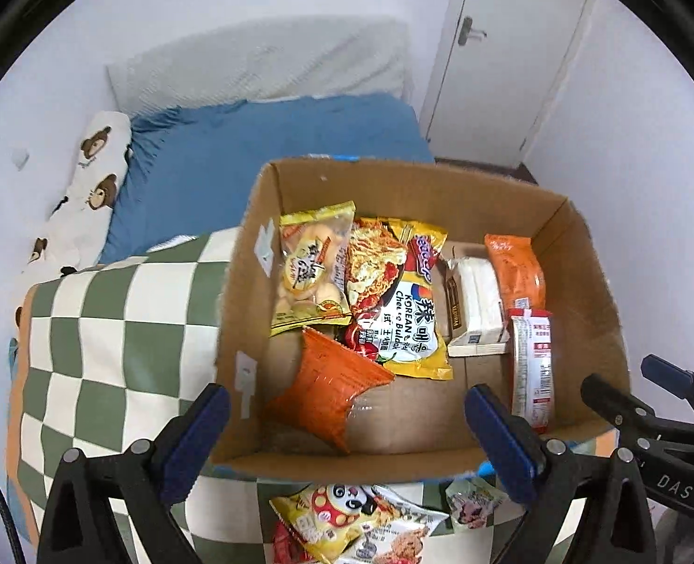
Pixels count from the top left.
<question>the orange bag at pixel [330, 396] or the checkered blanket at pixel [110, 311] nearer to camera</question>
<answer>the orange bag</answer>
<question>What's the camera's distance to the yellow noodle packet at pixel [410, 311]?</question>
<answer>about 25.0 centimetres</answer>
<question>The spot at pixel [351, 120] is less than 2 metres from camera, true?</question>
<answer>yes</answer>
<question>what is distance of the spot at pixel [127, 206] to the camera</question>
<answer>about 79.4 centimetres</answer>
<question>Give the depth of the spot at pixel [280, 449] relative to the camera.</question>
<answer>about 21.7 centimetres</answer>
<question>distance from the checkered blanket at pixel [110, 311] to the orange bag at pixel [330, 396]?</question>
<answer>about 26.0 centimetres</answer>
